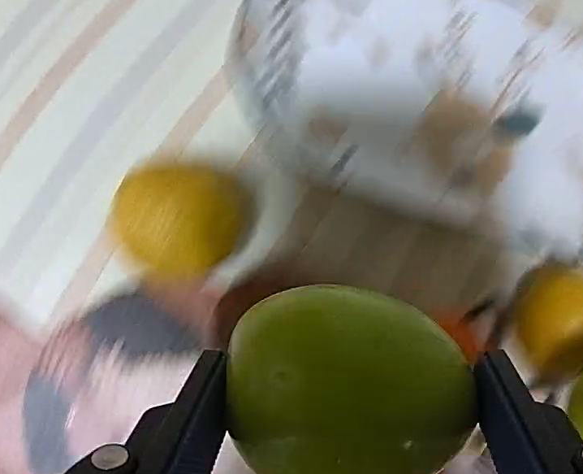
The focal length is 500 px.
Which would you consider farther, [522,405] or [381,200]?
[381,200]

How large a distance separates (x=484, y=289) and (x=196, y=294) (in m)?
0.16

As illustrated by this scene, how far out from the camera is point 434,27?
275 millimetres

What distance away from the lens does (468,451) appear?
25.6 centimetres

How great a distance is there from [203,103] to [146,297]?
104mm

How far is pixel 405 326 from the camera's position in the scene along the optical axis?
0.340 ft

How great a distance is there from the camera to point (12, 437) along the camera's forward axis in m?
0.22

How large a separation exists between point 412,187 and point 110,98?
0.17 meters

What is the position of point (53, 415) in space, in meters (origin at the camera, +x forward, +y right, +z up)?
(0.223, -0.124, -0.090)

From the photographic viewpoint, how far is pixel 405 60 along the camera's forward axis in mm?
269

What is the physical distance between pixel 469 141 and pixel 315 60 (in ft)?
0.33

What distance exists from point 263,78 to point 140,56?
2.88 inches

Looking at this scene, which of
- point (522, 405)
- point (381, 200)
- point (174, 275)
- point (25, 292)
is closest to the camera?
point (522, 405)

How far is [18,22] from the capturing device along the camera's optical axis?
0.793ft

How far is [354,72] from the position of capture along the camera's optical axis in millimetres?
262

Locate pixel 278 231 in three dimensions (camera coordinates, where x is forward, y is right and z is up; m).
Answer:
(0.254, -0.006, 0.003)

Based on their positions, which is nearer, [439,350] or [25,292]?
[439,350]

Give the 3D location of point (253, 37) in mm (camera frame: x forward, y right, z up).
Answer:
(237, -21, 99)

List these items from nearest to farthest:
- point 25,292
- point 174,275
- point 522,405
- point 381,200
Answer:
1. point 522,405
2. point 174,275
3. point 25,292
4. point 381,200

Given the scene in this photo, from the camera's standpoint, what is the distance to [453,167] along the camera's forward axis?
0.27 m

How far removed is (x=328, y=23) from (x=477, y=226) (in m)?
0.14

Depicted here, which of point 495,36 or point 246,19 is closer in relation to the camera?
point 246,19

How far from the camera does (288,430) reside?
0.09 meters
